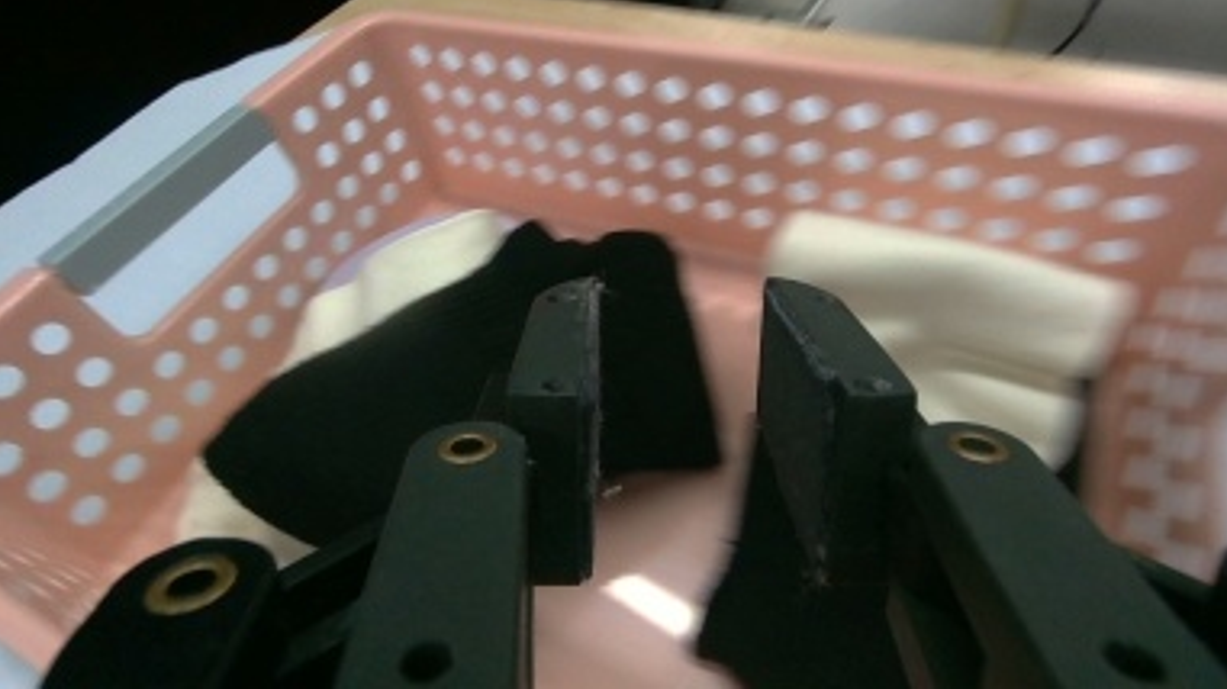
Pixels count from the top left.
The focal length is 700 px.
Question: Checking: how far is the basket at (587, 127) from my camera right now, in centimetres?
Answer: 25.2 centimetres

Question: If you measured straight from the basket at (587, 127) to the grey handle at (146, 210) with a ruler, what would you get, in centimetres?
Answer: 14.2 centimetres

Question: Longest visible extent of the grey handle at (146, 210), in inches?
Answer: 3.1 inches

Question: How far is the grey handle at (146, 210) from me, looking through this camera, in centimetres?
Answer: 21.0 centimetres

